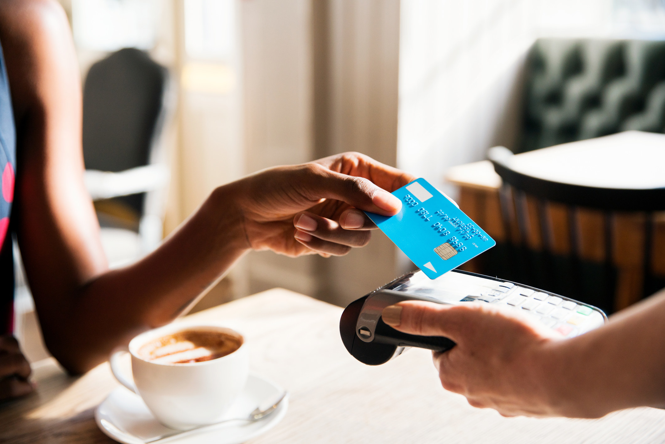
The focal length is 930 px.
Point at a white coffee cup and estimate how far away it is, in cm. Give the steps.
Location: (184, 380)
Endpoints: (111, 369), (244, 385)
Size in the image = √((244 − 111)² + (385 − 369)²) = 134 px
True size ≈ 9.3 cm
Depth = focal length × true size ÷ size in the image = 930 × 9.3 ÷ 134 = 64.5 cm
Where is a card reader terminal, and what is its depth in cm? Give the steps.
Location: (453, 291)
Endpoints: (341, 321), (604, 313)
Size in the image = √((604 − 341)² + (321 − 313)²) = 263 px
True size ≈ 17.7 cm
Depth = focal length × true size ÷ size in the image = 930 × 17.7 ÷ 263 = 62.6 cm
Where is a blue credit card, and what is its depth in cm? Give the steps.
Location: (433, 230)
Endpoints: (365, 212), (475, 256)
Size in the image = √((475 − 365)² + (256 − 212)²) = 118 px
True size ≈ 8.1 cm
Depth = focal length × true size ÷ size in the image = 930 × 8.1 ÷ 118 = 63.8 cm
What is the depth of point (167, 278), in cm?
81.3
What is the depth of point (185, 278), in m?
0.810
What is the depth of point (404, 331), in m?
0.608
